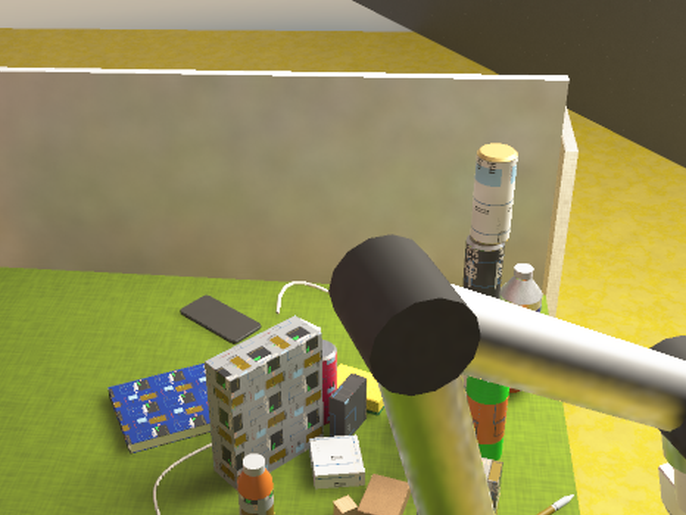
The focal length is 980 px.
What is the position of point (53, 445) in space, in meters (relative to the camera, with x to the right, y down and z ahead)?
(-0.450, 0.293, 1.500)

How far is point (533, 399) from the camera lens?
161.0 cm

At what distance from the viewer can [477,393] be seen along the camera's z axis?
4.651 ft

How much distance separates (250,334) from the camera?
5.736 feet

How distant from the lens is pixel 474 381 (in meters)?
1.416

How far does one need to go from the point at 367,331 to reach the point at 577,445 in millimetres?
2194

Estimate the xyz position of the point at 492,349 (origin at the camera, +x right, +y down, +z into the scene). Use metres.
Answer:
(0.127, 0.079, 0.857)

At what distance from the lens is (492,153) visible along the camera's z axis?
1.325 m

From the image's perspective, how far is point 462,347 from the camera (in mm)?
819

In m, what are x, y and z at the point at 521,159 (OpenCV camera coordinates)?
(0.329, -0.182, 1.859)

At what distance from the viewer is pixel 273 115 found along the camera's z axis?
6.074ft

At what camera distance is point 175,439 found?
1.511 meters

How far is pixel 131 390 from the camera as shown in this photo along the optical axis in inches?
62.40
